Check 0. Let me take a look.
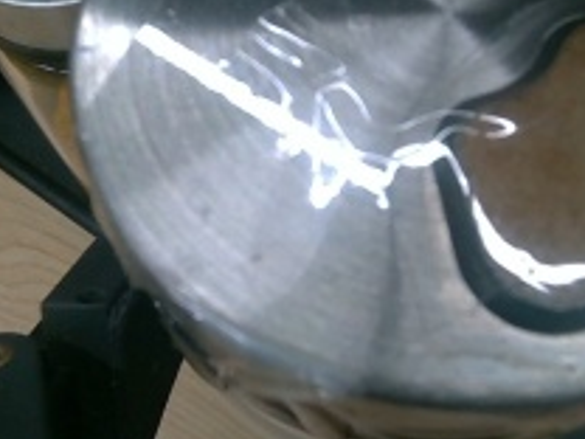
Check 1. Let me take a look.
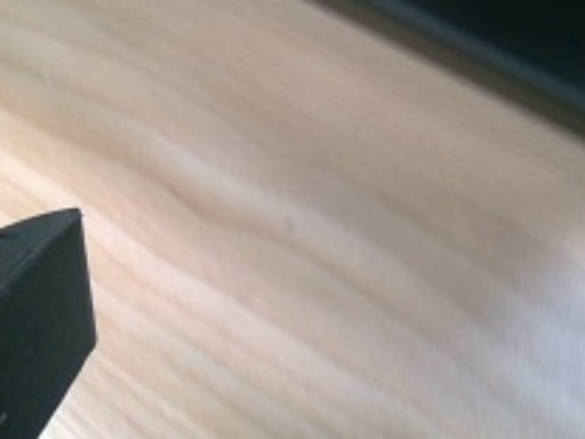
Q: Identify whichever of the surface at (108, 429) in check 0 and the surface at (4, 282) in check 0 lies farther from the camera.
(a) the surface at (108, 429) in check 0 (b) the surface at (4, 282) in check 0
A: (b) the surface at (4, 282) in check 0
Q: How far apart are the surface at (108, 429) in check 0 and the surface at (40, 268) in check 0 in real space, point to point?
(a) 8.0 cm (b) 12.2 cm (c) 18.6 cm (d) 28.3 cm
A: (c) 18.6 cm
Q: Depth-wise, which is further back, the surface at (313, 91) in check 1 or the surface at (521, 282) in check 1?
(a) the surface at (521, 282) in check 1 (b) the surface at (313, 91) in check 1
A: (b) the surface at (313, 91) in check 1
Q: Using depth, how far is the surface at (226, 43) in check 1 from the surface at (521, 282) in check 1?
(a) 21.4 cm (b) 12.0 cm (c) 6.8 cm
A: (b) 12.0 cm
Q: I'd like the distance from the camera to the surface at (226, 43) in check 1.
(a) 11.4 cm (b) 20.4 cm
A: (b) 20.4 cm
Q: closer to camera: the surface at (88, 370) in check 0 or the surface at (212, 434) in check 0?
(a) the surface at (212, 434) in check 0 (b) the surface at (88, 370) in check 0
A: (b) the surface at (88, 370) in check 0
